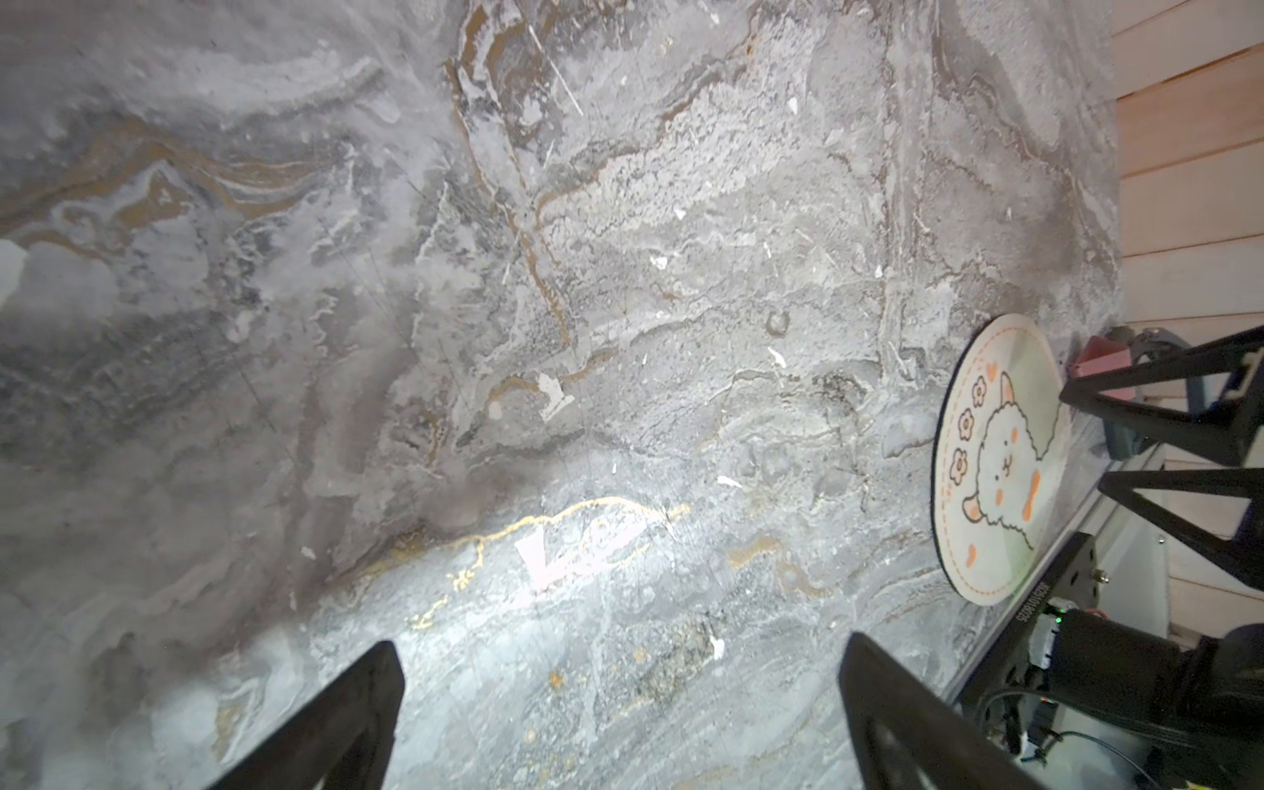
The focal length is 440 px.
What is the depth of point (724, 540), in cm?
18.1
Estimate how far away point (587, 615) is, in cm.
15.3
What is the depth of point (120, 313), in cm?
9.5
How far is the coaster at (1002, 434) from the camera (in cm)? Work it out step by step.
True size: about 17.7 cm
Edges: (964, 596), (1032, 322)
Size in the image = sqrt((1032 - 964)^2 + (596 - 322)^2) = 282 px
Distance from the camera = focal length * true size / size in the image = 440 * 17.7 / 282 = 27.6 cm
